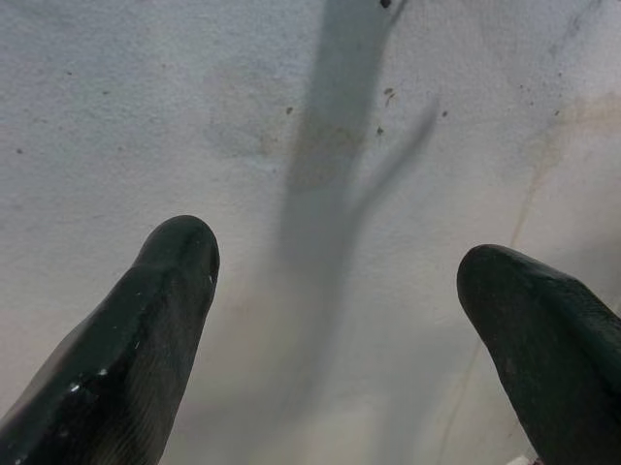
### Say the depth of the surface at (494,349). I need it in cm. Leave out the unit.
8.8

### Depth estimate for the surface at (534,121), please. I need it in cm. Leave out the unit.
33.0

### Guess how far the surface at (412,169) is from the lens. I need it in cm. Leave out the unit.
30.4

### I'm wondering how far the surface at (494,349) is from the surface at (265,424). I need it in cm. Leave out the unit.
36.2

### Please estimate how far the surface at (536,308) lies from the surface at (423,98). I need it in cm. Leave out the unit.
23.1

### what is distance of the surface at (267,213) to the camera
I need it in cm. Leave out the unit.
27.2

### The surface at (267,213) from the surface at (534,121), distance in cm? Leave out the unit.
23.9

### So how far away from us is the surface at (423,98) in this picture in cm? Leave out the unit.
27.5

